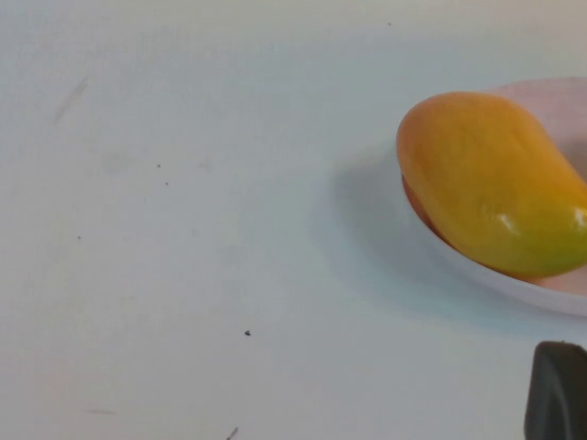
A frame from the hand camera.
the fruit at (486, 174) width, estimated ... 6 centimeters
estimated depth of the fruit at (486, 174) ... 27 centimeters
